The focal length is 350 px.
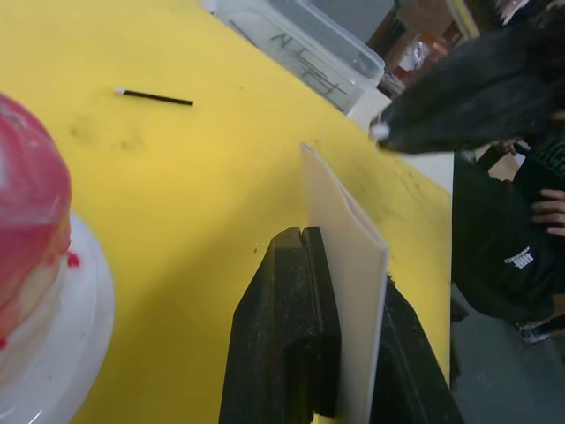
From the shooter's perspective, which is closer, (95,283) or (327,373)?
(327,373)

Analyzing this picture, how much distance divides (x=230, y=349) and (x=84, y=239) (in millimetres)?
106

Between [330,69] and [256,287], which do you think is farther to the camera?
[330,69]

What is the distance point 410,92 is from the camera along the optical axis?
10.6cm

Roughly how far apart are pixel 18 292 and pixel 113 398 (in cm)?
5.9

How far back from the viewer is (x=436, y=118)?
0.104m

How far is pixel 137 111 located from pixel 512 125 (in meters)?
0.201

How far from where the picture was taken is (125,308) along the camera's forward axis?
0.467 feet

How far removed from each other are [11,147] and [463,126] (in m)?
0.125

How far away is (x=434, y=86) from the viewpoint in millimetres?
106

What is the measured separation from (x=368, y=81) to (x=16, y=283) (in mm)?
390

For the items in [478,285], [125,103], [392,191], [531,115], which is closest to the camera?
[531,115]

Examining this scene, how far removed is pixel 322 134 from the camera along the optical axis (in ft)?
1.086

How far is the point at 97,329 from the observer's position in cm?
12.2

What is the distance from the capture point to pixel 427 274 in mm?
274

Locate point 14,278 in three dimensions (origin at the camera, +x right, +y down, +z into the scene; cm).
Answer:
(-6.3, 1.5, 8.1)

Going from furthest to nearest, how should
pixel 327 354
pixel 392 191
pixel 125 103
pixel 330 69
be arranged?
pixel 330 69 > pixel 392 191 > pixel 125 103 > pixel 327 354

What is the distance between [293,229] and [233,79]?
0.843 ft

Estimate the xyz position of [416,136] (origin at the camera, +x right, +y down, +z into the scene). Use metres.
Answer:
(0.039, -0.023, 0.103)

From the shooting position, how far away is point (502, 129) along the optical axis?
0.113 meters

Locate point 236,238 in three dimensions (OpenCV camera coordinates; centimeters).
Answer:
(-2.7, 1.5, 19.5)

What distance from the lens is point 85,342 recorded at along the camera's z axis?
0.117 metres

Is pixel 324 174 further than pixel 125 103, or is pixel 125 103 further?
pixel 125 103
